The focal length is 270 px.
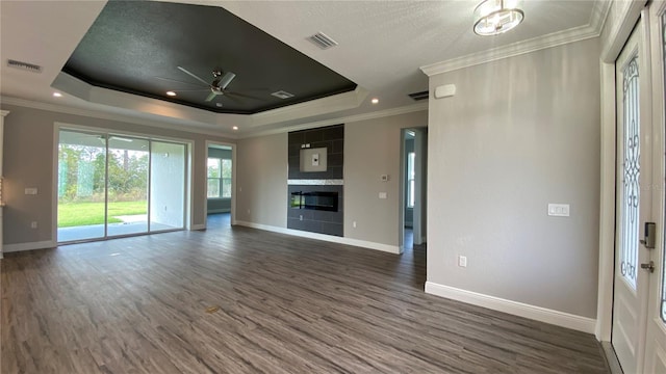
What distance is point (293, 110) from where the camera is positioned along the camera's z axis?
6258mm

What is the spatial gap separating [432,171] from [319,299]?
206cm

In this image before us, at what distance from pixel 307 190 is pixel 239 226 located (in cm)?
281

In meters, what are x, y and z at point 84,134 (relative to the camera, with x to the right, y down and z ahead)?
(-5.40, -1.14, 5.87)

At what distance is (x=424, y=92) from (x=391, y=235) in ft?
9.06

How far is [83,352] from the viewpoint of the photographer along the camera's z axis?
2.12 meters

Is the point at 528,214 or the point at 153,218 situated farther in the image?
the point at 153,218

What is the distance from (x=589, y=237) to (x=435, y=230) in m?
1.39

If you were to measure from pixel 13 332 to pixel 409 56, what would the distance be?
4660 millimetres

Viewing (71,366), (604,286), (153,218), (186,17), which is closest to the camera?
(71,366)

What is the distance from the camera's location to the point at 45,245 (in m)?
5.33

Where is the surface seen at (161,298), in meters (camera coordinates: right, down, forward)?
(-1.97, 1.29, 3.10)

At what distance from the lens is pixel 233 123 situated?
7156mm

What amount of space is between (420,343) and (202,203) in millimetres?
7070

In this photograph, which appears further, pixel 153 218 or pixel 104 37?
pixel 153 218

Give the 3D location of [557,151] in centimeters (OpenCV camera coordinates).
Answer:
(217, -35, 261)

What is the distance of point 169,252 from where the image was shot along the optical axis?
16.7ft

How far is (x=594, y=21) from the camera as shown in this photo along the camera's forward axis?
2311 mm

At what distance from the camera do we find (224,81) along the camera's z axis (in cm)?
426

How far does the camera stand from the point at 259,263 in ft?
14.9

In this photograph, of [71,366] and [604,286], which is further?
[604,286]

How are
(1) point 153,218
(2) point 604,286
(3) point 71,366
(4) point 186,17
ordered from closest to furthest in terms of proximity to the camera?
(3) point 71,366 < (2) point 604,286 < (4) point 186,17 < (1) point 153,218

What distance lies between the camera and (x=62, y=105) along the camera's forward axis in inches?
211
